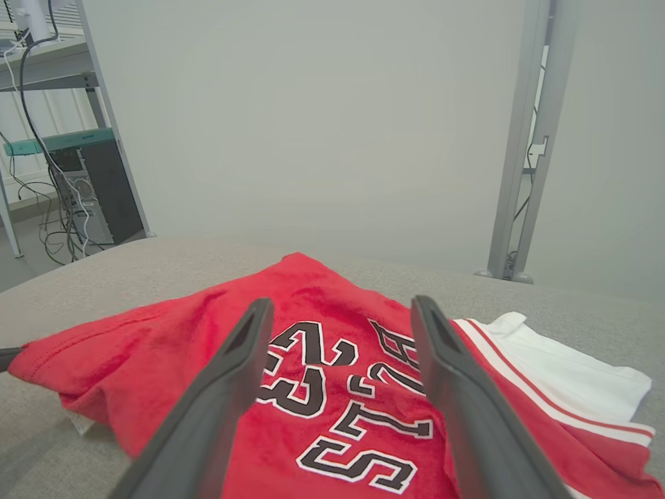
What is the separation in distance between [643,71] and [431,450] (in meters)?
0.63

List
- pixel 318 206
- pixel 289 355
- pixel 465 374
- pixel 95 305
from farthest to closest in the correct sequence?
pixel 318 206
pixel 95 305
pixel 289 355
pixel 465 374

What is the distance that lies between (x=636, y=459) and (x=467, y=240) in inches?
22.01

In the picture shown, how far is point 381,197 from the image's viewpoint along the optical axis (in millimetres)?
727

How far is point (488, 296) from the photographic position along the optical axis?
1.214 feet

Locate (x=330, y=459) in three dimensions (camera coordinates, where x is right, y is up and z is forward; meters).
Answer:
(-0.001, -0.119, 0.185)

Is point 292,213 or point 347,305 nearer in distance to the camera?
point 347,305

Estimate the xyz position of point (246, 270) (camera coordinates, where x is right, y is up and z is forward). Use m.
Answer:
(-0.114, -0.028, 0.453)

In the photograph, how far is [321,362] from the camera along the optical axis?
0.26 meters

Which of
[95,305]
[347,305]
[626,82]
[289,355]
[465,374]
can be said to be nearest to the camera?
[465,374]

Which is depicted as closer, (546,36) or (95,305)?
(95,305)

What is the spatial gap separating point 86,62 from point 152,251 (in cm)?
79.6

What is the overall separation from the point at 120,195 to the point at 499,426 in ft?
6.12

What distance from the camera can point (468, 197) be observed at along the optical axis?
2.164ft

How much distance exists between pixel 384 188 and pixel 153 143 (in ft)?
2.06

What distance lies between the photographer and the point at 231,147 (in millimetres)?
829

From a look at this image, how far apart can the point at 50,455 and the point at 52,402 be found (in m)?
0.05

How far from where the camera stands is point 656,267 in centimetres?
57.6

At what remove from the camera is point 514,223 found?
65.9 cm

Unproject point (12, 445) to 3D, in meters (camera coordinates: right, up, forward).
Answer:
(-0.229, -0.139, 0.227)

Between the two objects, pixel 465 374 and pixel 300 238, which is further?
pixel 300 238

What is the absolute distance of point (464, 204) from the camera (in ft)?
2.19

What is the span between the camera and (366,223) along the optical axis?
0.76 m
